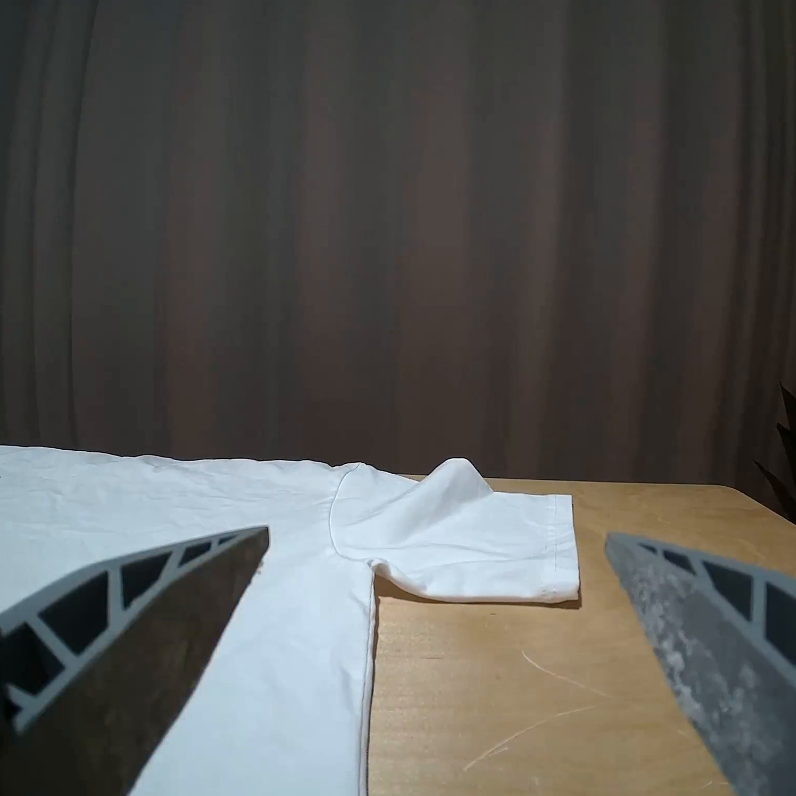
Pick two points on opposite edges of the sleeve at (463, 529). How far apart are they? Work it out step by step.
True span ≈ 17.5 cm
Opposite edges: (329, 527), (573, 532)
Span in pixels = √((573 - 329)² + (532 - 527)²) = 244 px
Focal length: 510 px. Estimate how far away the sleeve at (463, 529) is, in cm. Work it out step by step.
Depth = focal length · true span / span in pixels = 510 · 17.5 / 244 = 36.6 cm
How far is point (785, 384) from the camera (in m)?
1.053
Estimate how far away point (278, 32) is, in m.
0.924
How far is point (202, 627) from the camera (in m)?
0.085
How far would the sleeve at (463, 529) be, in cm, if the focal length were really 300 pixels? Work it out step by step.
Depth = focal length · true span / span in pixels = 300 · 17.5 / 244 = 21.5 cm
